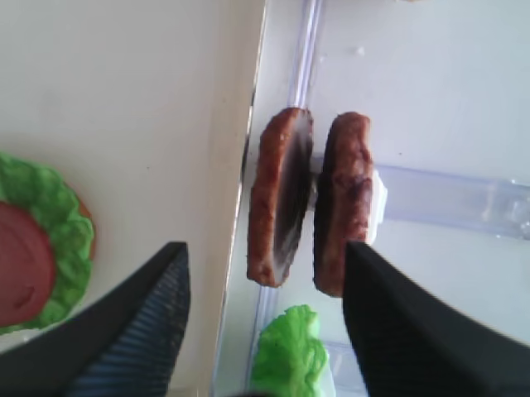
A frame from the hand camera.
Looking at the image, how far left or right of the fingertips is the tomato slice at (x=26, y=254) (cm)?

Left 14.1 centimeters.

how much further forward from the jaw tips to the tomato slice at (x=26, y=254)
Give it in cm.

About 10.5 centimeters.

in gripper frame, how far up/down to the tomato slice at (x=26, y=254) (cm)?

Down 5.8 centimeters.

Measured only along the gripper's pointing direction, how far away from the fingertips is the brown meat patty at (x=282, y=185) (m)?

About 0.057 meters.

